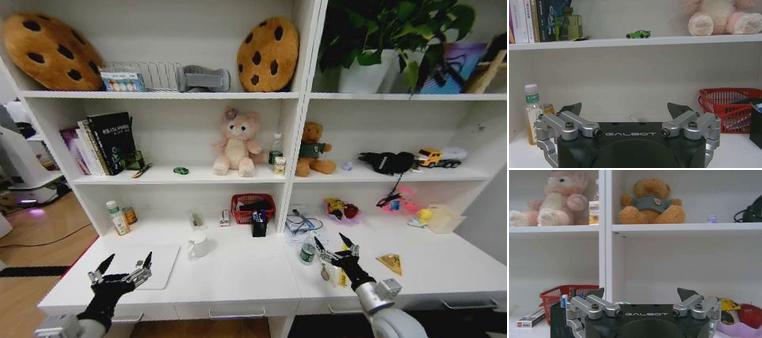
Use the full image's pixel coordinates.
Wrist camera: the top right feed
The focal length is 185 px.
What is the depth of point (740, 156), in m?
0.525
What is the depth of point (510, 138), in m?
0.643
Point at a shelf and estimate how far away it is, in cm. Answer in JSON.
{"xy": [624, 42], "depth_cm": 53.7}
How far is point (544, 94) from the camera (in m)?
0.842
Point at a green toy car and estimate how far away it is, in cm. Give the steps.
Location: (638, 33)
Endpoints: (626, 34), (650, 33)
Apparent span = √((650 - 626)² + (34 - 33)²) = 24 px
Real span ≈ 8.0 cm
Depth = focal length · real span / apparent span = 185 · 8.0 / 24 = 61.7 cm
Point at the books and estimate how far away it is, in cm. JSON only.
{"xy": [533, 1], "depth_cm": 58.7}
